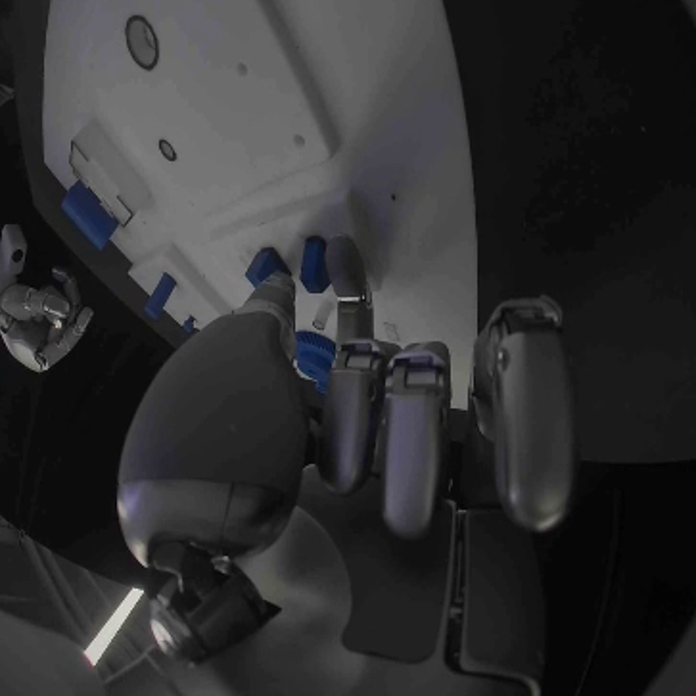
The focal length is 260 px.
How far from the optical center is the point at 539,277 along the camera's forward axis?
0.109m

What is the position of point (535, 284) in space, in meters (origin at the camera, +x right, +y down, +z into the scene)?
(0.096, -0.023, 0.112)

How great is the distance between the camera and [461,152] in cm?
8.0

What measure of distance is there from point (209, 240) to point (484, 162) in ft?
0.549

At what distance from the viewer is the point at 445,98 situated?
0.068 m

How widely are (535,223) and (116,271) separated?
55.4cm

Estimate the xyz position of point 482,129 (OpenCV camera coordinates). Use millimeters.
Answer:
(49, -60, 72)

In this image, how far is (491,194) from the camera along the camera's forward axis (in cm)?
8.9

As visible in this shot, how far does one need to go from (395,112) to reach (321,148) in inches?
1.19

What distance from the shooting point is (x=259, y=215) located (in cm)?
13.3

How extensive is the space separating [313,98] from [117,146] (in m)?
0.161

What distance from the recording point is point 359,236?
0.384ft

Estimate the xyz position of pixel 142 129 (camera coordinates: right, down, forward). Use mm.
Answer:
(-112, -96, 94)

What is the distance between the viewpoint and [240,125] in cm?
8.6

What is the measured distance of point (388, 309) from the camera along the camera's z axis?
166mm

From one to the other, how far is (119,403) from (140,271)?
1.058 m

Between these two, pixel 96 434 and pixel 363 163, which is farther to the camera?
pixel 96 434

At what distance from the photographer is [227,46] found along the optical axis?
2.38 inches

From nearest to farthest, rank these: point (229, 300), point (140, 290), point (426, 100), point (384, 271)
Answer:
point (426, 100) → point (384, 271) → point (229, 300) → point (140, 290)

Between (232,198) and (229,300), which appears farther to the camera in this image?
(229,300)

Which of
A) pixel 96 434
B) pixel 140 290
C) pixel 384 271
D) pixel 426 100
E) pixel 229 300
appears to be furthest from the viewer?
pixel 96 434

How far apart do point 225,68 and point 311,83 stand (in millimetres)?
34
